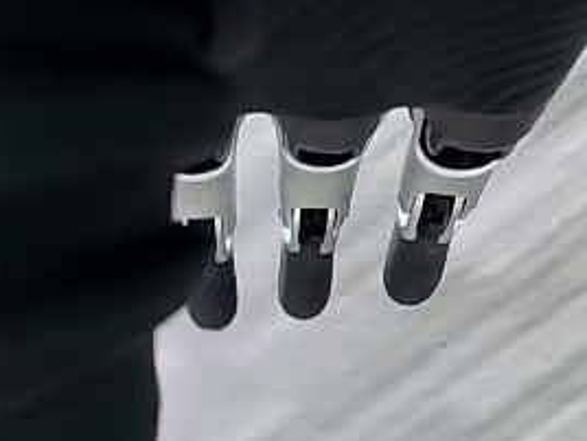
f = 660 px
Which is the far one, point x=454, y=62 or point x=502, y=213? point x=502, y=213
Need depth of point x=528, y=71 from the camera. Answer in centimetres. Digits only. 9.7
What distance is point x=228, y=347 from the camera at, in centimetres? Digits only. 61.4
how far away is point x=577, y=235 from the camera in this shot
Answer in centimetres. Digits only. 56.7
Need to know if point x=152, y=181 is further from the camera than point x=544, y=139. No
